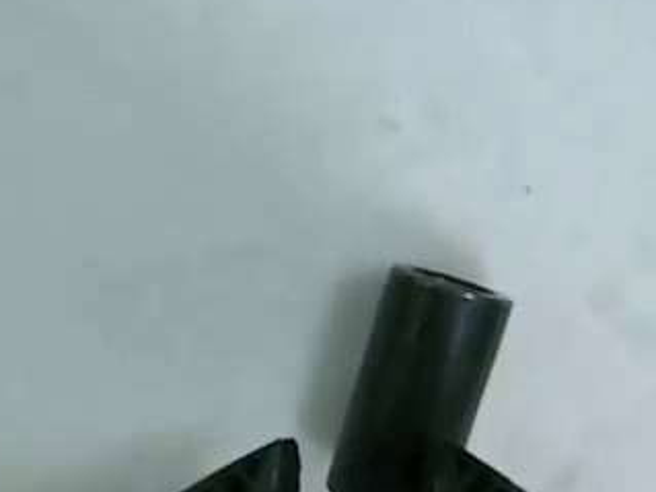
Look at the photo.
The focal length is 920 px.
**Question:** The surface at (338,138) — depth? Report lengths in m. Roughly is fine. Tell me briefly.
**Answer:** Looking through the camera, the surface at (338,138) is about 0.14 meters away.

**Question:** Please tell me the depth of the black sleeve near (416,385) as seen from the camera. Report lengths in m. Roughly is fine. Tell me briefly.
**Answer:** The black sleeve near (416,385) lies at roughly 0.13 meters from the camera.

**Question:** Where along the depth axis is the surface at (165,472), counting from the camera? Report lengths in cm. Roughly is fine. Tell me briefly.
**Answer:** The surface at (165,472) has a depth from the camera of 14 centimeters.

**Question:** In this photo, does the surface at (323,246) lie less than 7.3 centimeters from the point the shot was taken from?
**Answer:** no

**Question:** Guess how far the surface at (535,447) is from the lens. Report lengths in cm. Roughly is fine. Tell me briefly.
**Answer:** Along the camera's viewing axis, the surface at (535,447) is 14 centimeters out.

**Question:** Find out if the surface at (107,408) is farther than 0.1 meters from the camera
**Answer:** yes

